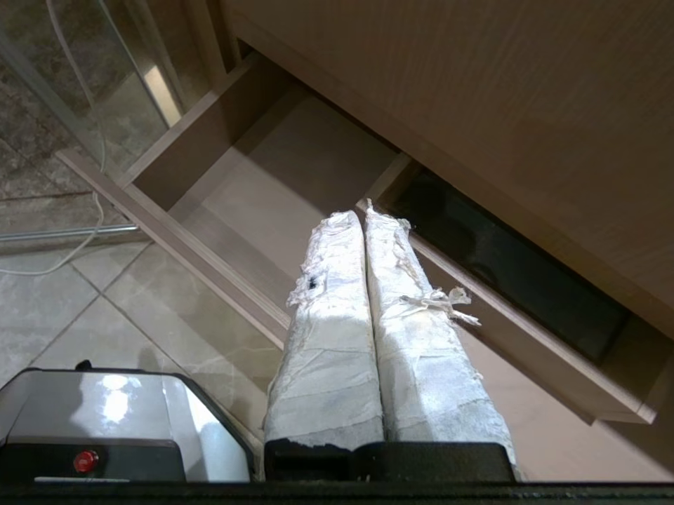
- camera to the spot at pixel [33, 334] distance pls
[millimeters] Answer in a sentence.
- The camera is separated from the spot at pixel [33, 334] by 874 mm.
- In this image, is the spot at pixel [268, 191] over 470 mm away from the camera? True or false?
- True
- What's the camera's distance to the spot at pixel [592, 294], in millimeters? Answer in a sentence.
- The camera sees the spot at pixel [592, 294] at a depth of 671 mm.
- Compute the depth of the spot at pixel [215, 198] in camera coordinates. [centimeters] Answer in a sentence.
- The depth of the spot at pixel [215, 198] is 70.7 cm.
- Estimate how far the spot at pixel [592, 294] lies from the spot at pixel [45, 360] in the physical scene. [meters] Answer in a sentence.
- The distance of the spot at pixel [45, 360] from the spot at pixel [592, 294] is about 0.988 m.
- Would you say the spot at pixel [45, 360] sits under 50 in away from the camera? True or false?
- True
